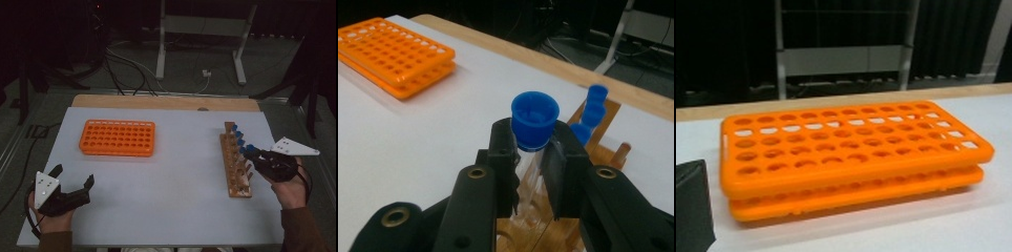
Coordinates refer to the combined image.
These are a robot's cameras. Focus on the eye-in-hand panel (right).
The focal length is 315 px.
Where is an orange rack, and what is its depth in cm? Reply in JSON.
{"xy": [844, 154], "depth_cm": 27.3}
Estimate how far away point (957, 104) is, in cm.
50.3
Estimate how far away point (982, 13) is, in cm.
233.5
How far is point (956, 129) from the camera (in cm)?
32.1
